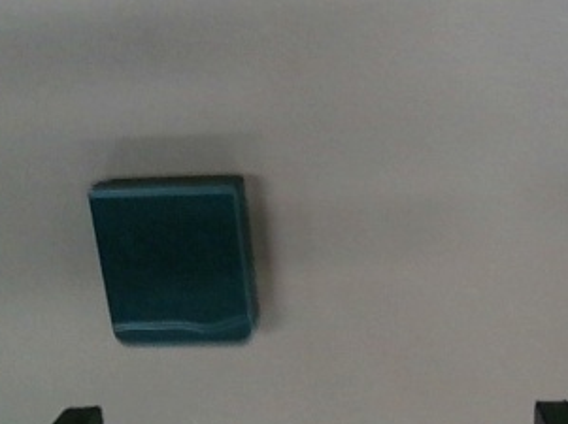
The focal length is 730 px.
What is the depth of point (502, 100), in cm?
32.5
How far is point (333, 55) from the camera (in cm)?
32.5
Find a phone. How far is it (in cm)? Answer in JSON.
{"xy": [174, 260], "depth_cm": 34.1}
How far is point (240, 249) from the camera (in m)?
0.337
